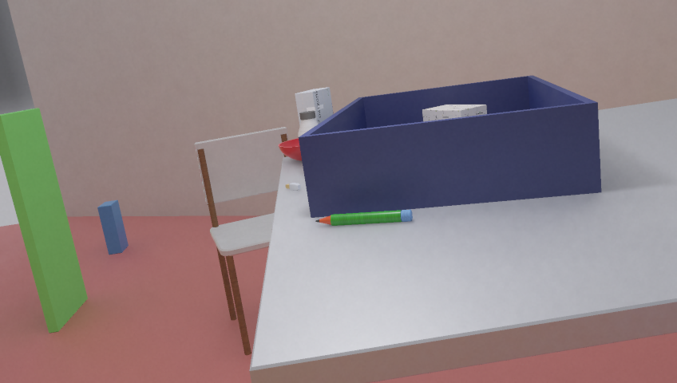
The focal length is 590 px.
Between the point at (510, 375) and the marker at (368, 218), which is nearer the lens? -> marker at (368, 218)
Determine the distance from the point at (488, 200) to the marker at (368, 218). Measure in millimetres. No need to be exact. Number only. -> 171
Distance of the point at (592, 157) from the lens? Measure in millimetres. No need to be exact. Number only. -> 772
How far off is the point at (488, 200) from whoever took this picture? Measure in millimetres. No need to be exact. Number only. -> 810
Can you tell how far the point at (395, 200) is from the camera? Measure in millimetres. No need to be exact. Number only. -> 833
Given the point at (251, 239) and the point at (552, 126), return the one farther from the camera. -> point at (251, 239)
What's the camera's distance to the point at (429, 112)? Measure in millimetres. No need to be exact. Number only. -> 1271
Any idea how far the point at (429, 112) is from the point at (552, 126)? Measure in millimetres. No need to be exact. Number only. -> 514
